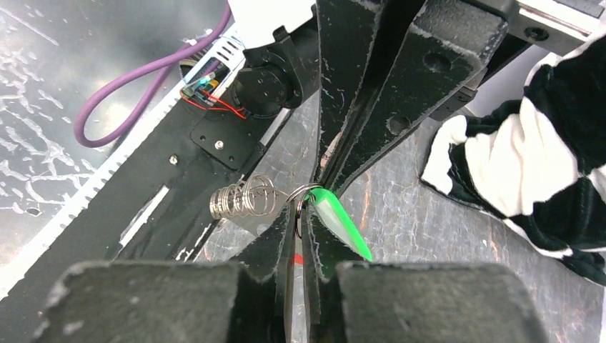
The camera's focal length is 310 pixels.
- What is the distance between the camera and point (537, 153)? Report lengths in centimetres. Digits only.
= 41
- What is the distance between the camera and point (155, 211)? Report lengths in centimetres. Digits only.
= 33
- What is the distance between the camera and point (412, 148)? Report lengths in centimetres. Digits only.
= 49
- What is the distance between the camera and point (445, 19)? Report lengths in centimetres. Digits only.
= 8
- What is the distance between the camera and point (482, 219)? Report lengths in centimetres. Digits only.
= 51
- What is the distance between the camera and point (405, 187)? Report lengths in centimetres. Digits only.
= 47
